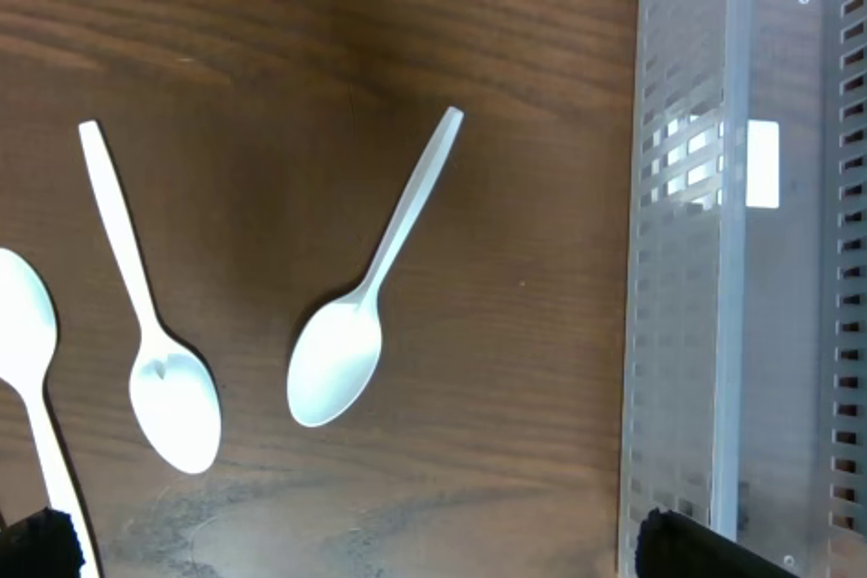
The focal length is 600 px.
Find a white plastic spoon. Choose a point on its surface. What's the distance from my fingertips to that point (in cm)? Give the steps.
Where the fingertips would meet: pixel (346, 543), depth ≈ 9.5 cm
White plastic spoon: pixel (173, 393), depth ≈ 27.6 cm
Forward = object depth - fingertip depth = 27.6 - 9.5 = 18.1 cm
Right of the fingertips ≈ -8.2 cm
Down from the fingertips ≈ -0.6 cm
Straight-line distance = √(forward² + right² + down²) = √(18.1² + (-8.2)² + (-0.6)²) = 19.9 cm
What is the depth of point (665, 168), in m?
0.268
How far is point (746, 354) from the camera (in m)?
0.301
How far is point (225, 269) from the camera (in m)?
0.282
